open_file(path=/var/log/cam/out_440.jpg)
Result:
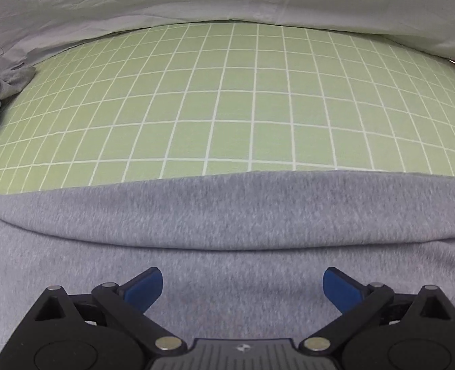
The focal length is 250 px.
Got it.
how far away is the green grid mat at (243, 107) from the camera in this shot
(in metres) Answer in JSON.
{"value_m": 0.224}
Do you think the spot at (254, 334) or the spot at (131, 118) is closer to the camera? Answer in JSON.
{"value": "spot at (254, 334)"}
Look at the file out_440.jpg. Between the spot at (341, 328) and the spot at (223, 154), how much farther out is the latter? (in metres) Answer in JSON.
{"value_m": 0.141}
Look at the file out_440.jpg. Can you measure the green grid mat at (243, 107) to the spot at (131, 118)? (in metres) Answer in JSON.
{"value_m": 0.110}
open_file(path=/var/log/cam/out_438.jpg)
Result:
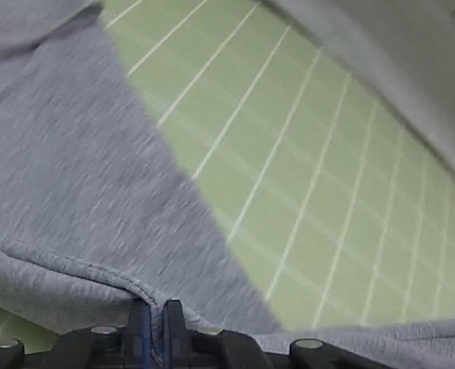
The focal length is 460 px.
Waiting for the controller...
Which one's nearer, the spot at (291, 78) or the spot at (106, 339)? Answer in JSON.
{"value": "spot at (106, 339)"}
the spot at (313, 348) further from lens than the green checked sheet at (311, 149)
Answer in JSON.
{"value": false}
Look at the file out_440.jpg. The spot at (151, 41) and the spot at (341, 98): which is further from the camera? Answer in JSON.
{"value": "spot at (151, 41)"}
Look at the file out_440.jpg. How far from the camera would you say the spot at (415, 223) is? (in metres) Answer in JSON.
{"value_m": 0.144}
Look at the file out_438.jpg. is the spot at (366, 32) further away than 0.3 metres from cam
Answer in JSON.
{"value": true}
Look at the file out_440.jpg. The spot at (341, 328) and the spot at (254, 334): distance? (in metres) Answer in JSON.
{"value_m": 0.082}
